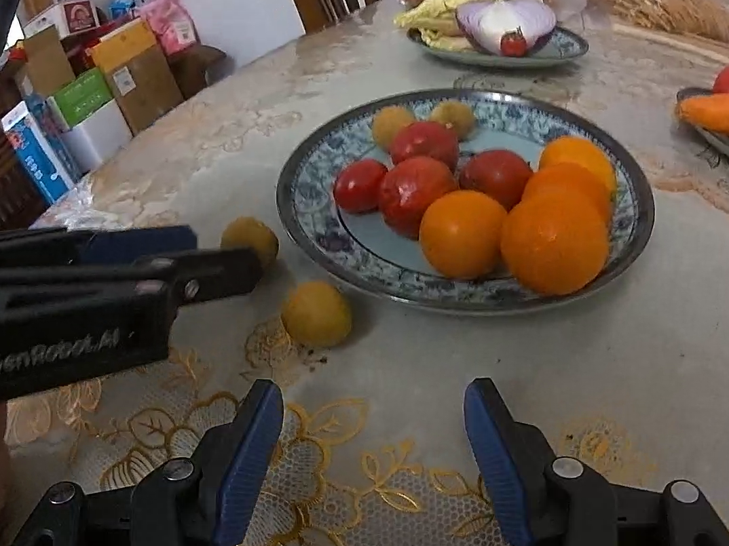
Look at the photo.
The width across the yellow fruit near (315,316) works out to 0.9 in.
From the viewpoint of this photo, the fruit plate near (358,249) is 6.6 in away.
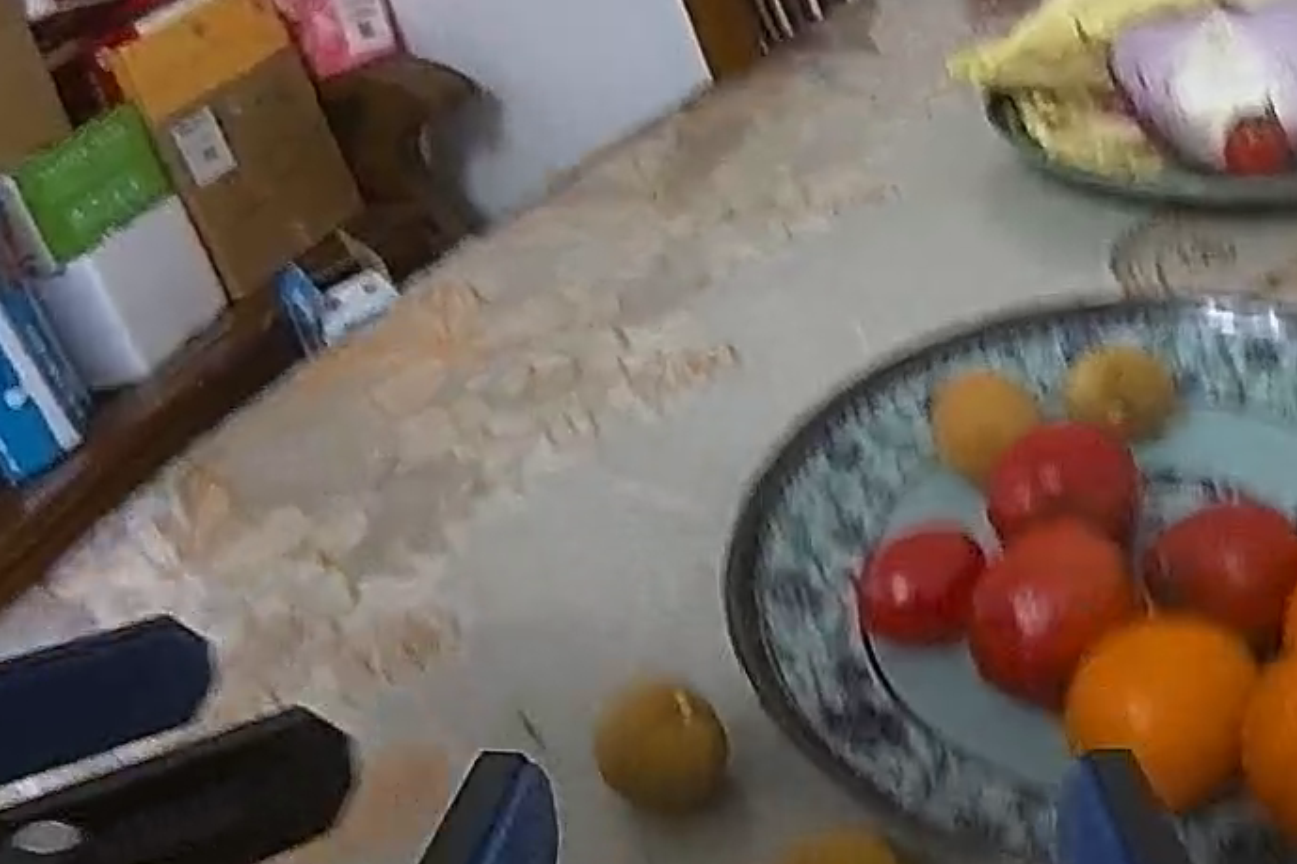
From the viewpoint of this photo, the yellow fruit near (657,746) is 7.9 in away.
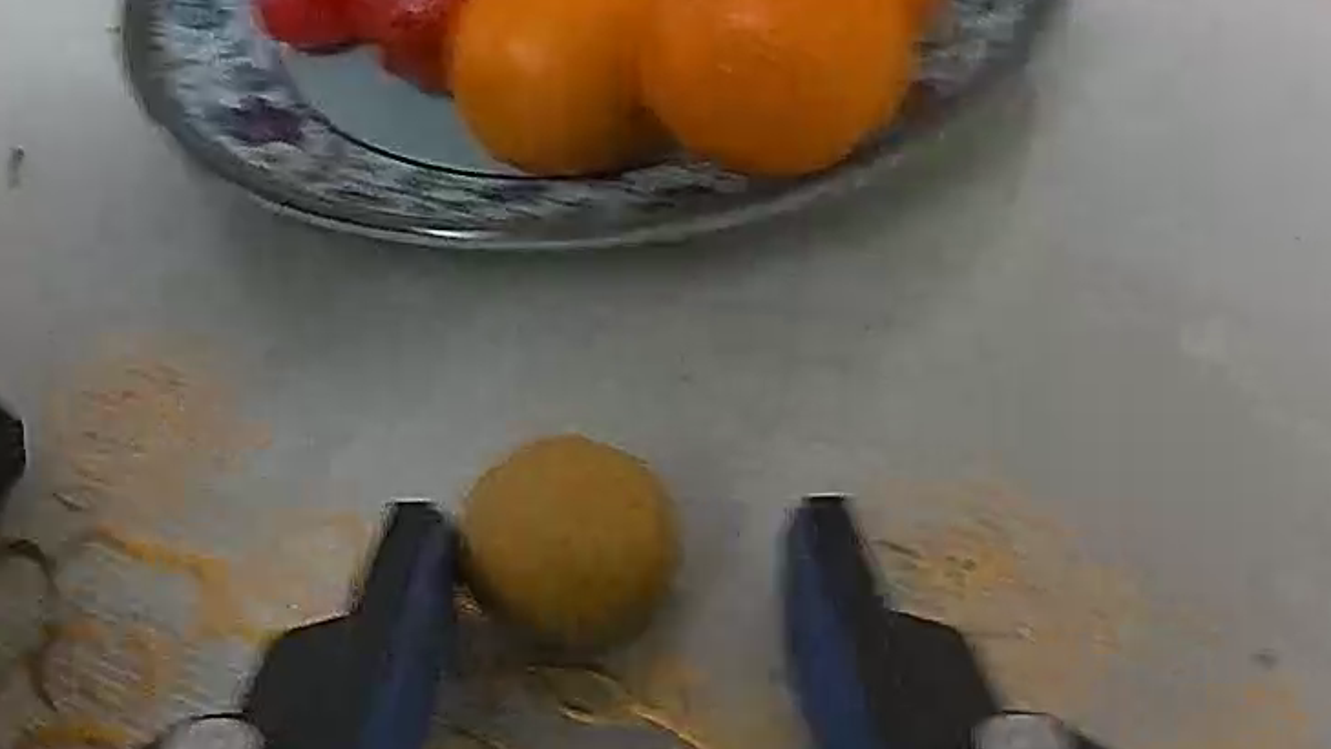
From the viewpoint of this photo, the yellow fruit near (566,521) is 4.4 in away.
